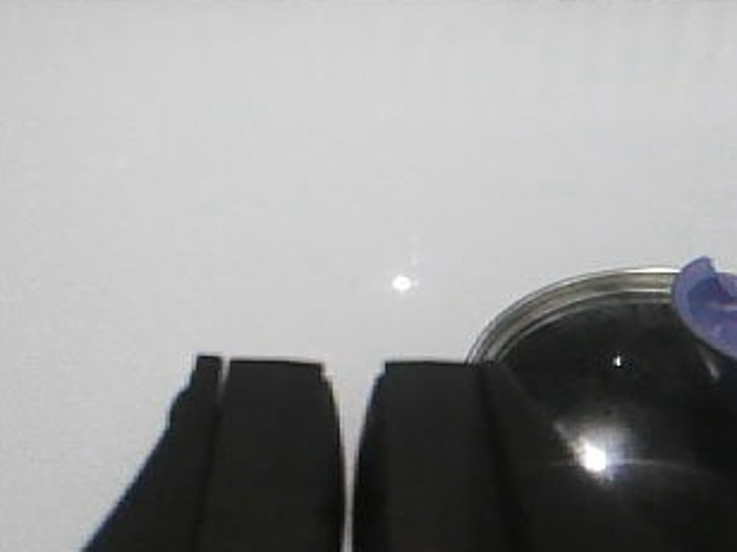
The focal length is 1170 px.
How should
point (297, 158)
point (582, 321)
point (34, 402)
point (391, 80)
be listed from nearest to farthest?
point (582, 321), point (34, 402), point (297, 158), point (391, 80)

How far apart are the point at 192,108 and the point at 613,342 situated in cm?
36.5

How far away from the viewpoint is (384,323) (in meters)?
0.53

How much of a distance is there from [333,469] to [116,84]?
64.5 cm

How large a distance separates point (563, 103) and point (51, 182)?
31.0cm

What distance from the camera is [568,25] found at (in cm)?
81.5

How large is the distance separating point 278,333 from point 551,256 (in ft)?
0.48

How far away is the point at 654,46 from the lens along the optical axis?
79.2 centimetres

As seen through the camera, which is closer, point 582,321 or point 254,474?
point 254,474

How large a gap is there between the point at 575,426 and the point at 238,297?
0.22m

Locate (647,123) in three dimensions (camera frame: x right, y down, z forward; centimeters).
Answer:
(16.7, -9.2, 70.2)

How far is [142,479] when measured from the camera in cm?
9.0

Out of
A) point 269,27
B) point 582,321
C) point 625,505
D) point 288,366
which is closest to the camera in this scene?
point 625,505

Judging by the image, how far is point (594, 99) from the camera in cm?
72.5

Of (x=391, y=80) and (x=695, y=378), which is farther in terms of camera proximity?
(x=391, y=80)

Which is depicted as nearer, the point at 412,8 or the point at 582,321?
the point at 582,321

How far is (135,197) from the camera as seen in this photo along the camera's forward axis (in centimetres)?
60.6

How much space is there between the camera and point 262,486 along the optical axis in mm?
91

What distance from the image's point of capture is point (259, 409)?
0.332ft

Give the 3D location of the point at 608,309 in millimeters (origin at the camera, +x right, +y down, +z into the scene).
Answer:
(83, 11, 410)

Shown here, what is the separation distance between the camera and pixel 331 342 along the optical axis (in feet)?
1.71

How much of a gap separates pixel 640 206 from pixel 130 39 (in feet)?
1.16

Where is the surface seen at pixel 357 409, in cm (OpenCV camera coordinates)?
(-0.4, 5.4, 48.8)
